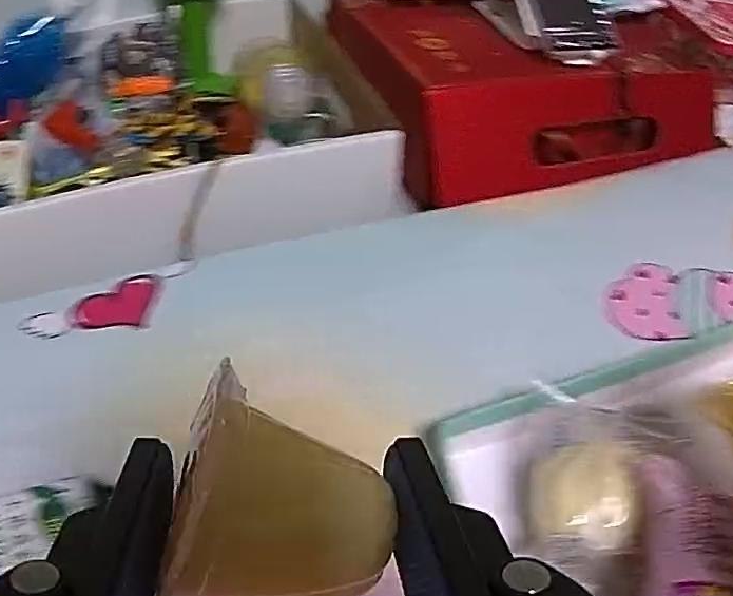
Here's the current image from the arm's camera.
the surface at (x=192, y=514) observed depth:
3.8 inches.
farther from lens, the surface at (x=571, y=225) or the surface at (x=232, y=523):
The surface at (x=571, y=225).
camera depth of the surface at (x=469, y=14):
23.7 inches.
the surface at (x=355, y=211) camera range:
18.3 inches.
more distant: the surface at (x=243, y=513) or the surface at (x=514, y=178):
The surface at (x=514, y=178).
